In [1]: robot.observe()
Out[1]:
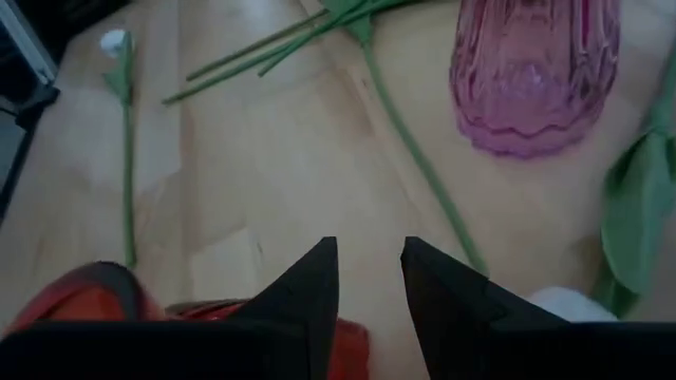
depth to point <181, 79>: 33 cm.
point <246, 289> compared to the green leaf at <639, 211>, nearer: The green leaf at <639, 211>.
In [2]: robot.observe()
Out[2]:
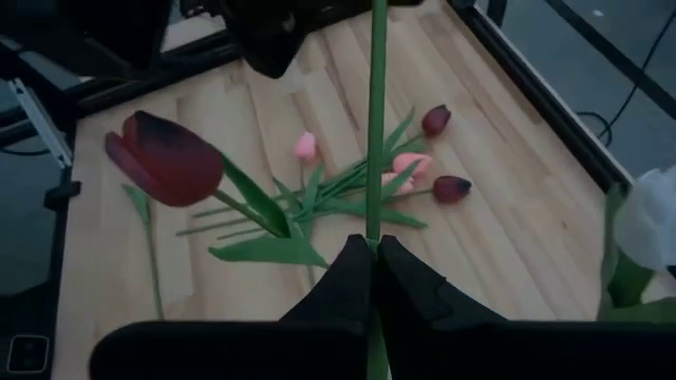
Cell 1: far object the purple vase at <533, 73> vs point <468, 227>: Point <468, 227>.
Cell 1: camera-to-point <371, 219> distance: 18 cm.
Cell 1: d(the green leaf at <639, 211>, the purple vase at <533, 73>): 6 cm.
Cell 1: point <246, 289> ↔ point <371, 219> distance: 8 cm.
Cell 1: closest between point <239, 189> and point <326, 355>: Point <326, 355>.
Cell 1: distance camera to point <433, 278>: 8 cm.
